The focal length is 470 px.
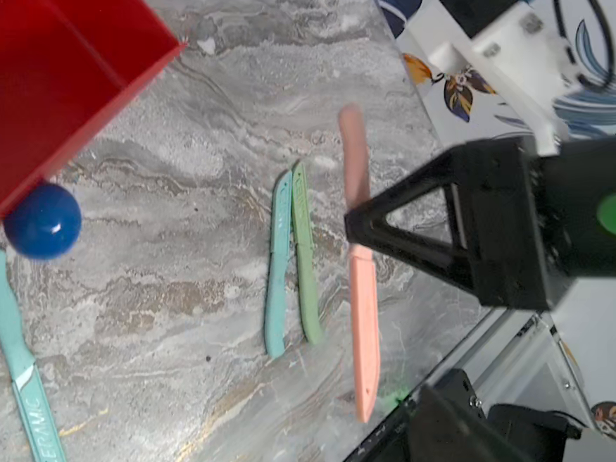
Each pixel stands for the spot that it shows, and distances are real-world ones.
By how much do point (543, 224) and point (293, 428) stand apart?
0.973 feet

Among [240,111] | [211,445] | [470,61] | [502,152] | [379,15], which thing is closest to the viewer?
[502,152]

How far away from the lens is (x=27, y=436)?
1.031ft

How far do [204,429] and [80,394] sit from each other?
109 mm

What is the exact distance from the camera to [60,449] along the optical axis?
1.071ft

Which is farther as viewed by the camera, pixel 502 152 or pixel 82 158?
pixel 82 158

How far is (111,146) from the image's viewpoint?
1.248 ft

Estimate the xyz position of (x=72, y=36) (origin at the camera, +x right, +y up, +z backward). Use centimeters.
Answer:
(-11.9, 9.3, -21.3)

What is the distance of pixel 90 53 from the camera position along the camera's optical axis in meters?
0.217

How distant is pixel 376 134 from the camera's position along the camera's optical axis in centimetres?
59.7

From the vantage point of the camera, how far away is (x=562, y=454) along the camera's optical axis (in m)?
0.449

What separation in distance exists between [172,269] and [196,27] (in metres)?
0.233

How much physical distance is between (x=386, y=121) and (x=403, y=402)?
0.297 metres

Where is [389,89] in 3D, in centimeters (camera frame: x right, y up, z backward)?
(9.9, 17.3, -62.9)

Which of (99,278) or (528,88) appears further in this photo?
(99,278)

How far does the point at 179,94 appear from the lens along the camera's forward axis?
43.1 centimetres

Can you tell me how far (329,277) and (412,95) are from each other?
0.919ft

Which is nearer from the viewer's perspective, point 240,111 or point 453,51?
point 453,51

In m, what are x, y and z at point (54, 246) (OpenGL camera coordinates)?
(-0.101, -0.007, -0.173)

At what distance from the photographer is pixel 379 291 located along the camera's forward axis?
0.558 meters

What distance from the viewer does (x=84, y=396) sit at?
1.133ft

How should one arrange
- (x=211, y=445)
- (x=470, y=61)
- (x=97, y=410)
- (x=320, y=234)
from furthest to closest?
(x=320, y=234), (x=211, y=445), (x=97, y=410), (x=470, y=61)

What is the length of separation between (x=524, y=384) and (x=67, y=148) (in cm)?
64.0
